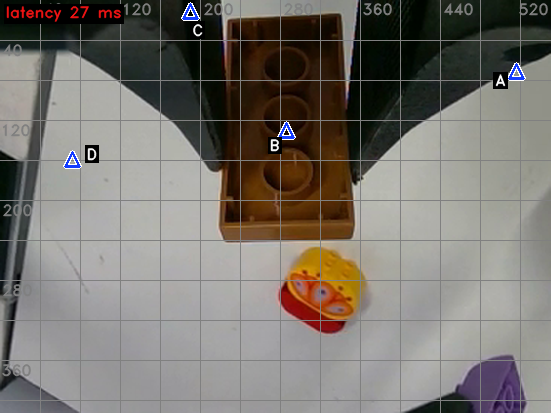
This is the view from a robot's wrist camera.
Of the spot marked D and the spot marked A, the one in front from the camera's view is the spot marked A.
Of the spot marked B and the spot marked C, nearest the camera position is the spot marked C.
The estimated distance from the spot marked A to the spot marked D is 39.6 cm.
